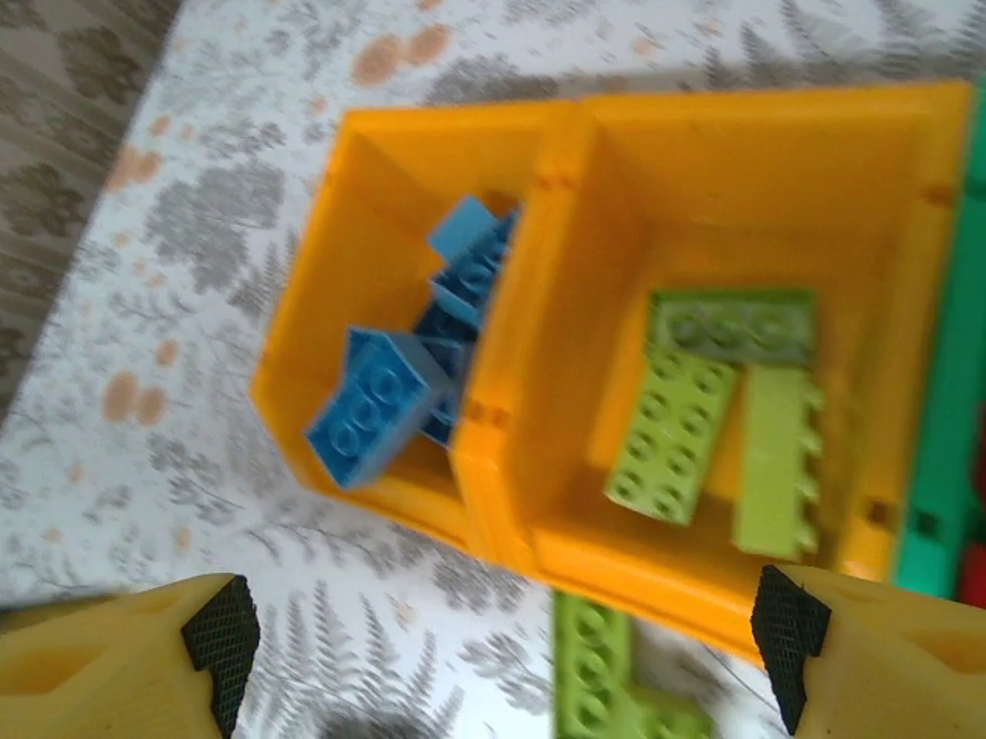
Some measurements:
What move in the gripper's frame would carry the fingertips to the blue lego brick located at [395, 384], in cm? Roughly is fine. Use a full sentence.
Move the gripper 4 cm left, 3 cm down and 14 cm forward.
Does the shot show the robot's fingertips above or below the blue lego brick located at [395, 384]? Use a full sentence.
In the shot, the robot's fingertips are below the blue lego brick located at [395, 384].
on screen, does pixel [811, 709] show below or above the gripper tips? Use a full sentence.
In the camera image, pixel [811, 709] is below the gripper tips.
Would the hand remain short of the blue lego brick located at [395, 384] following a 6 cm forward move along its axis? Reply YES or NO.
YES
